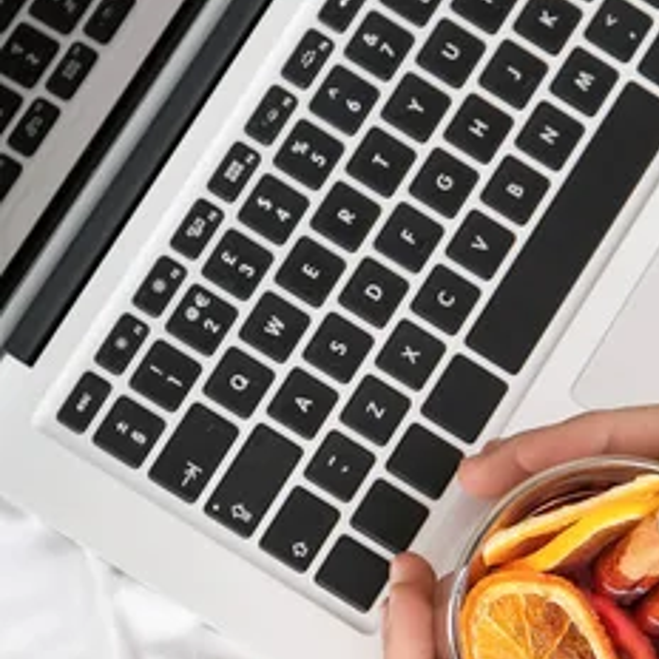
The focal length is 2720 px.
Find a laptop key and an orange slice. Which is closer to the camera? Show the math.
Laptop key: at (572, 228), depth: about 80.7 cm
Orange slice: at (580, 512), depth: about 65.4 cm
Compare the depths: 65.4 < 80.7
Closer to the camera: orange slice
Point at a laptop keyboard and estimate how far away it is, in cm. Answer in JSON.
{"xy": [461, 123], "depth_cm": 80.7}
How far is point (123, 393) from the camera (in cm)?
79.3
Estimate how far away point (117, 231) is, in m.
0.797
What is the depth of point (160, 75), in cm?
80.6
